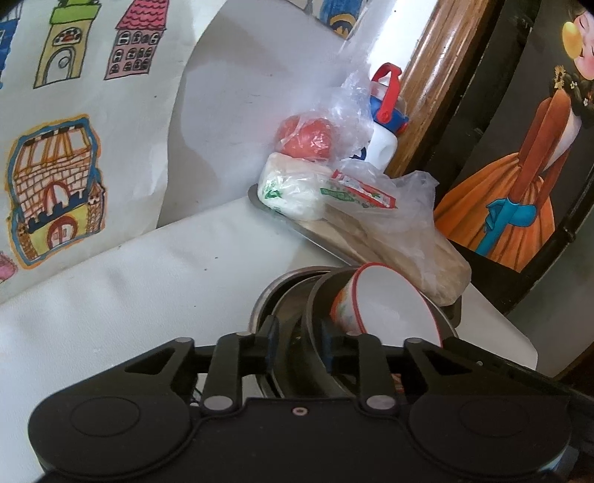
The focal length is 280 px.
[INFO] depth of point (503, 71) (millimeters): 418
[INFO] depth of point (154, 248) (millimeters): 221
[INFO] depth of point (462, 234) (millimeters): 744
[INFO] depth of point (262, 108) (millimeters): 271
